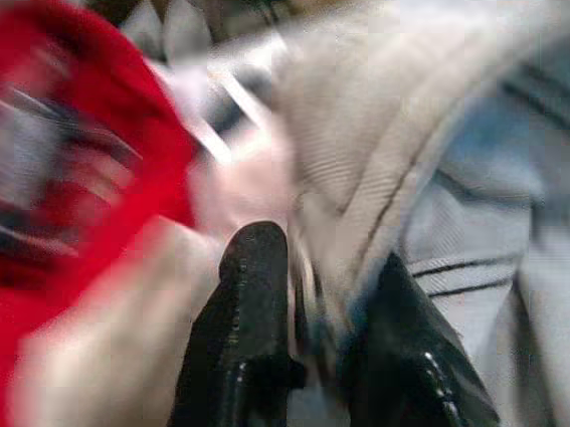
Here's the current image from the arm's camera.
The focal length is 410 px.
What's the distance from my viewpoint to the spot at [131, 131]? 20.8 centimetres
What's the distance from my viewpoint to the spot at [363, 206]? 6.6 centimetres
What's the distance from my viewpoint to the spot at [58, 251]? 20.1 centimetres
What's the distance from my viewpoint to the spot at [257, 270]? 6.9 centimetres
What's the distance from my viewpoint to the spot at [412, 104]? 6.9 centimetres
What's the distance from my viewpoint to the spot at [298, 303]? 7.0 centimetres
